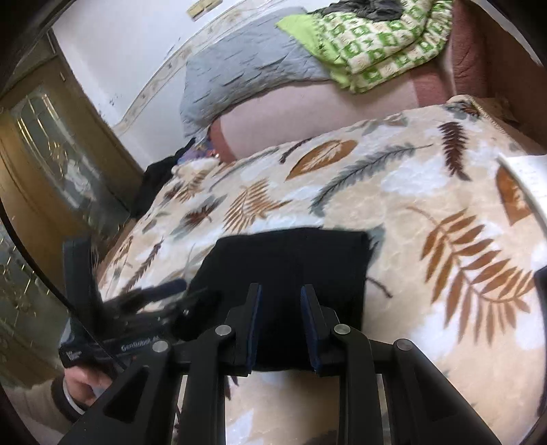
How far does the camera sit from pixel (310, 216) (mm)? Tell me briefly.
306 millimetres from the camera.
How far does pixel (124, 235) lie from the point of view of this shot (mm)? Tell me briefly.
About 763 millimetres from the camera.
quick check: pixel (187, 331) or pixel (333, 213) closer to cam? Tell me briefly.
Pixel (187, 331), I think.
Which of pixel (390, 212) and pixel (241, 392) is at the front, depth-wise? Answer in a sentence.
I'd say pixel (241, 392).
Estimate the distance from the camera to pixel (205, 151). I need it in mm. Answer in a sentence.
I'd estimate 751 millimetres.
